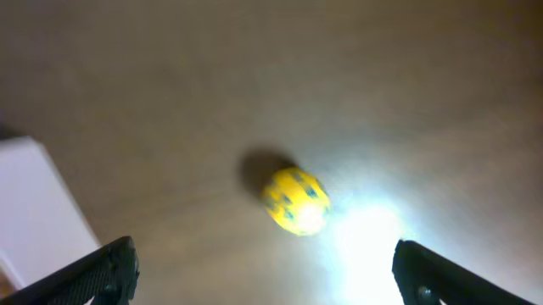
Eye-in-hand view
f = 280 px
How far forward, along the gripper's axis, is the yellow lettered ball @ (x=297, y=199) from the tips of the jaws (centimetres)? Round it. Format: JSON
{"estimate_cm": 15}
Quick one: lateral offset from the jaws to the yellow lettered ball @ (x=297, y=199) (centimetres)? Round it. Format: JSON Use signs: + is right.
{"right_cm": 3}
